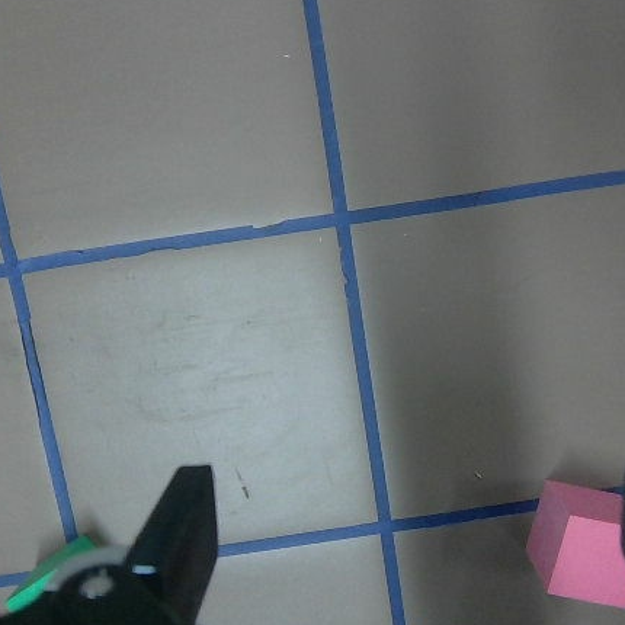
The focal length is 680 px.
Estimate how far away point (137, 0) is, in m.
0.455
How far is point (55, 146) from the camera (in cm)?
46.9
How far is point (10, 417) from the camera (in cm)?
49.9
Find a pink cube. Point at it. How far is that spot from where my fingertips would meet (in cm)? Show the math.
Where the fingertips would meet: at (418, 478), depth ≈ 15.9 cm
Pink cube: at (583, 548), depth ≈ 46.5 cm
Forward = object depth - fingertip depth = 46.5 - 15.9 = 30.6 cm
Right of the fingertips ≈ 13.5 cm
Down from the fingertips ≈ 12.3 cm
Straight-line distance = sqrt(forward^2 + right^2 + down^2) = sqrt(30.6^2 + 13.5^2 + 12.3^2) = 35.6 cm
